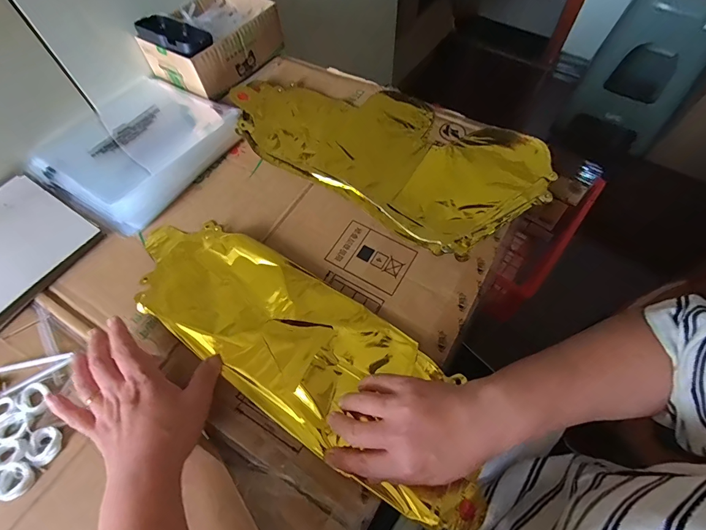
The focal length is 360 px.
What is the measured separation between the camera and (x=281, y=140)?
1.700ft

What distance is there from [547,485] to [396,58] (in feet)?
6.121

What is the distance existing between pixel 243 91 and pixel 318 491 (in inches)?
21.15

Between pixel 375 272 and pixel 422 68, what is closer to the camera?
pixel 375 272

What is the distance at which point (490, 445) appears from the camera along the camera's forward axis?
0.931ft

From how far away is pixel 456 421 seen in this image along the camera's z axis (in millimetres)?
287

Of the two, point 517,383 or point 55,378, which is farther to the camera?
point 55,378

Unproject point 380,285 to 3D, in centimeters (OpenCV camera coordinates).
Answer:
(3.1, 2.3, 41.2)

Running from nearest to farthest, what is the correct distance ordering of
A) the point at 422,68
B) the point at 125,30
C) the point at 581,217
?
1. the point at 125,30
2. the point at 581,217
3. the point at 422,68

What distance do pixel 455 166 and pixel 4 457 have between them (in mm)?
579

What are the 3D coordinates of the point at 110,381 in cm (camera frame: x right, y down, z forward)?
(-21.1, 10.2, 31.6)

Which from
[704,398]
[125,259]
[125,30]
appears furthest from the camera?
[125,30]

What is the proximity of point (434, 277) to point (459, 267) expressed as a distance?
0.112 ft

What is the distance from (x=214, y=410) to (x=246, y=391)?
0.035 metres

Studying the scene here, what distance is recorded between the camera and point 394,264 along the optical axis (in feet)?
1.390

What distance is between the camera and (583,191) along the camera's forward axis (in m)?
0.802

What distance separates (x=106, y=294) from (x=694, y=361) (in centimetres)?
56.8

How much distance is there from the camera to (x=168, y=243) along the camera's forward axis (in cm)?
44.6

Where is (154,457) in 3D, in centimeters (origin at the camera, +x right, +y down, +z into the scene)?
(-14.5, 14.0, 26.5)

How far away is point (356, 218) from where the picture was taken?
17.82 inches

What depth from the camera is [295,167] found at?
495mm

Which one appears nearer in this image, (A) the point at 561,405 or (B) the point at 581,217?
(A) the point at 561,405

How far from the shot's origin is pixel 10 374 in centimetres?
37.2
